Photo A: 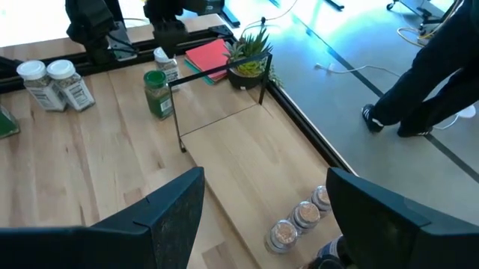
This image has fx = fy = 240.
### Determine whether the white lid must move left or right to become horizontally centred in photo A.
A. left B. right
B. right

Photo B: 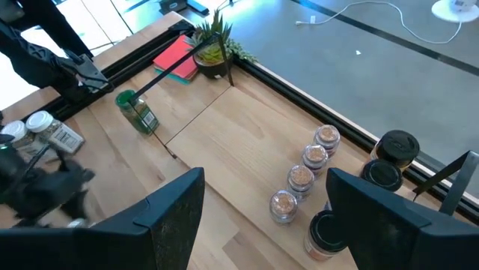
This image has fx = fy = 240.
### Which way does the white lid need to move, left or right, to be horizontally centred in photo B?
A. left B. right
B. right

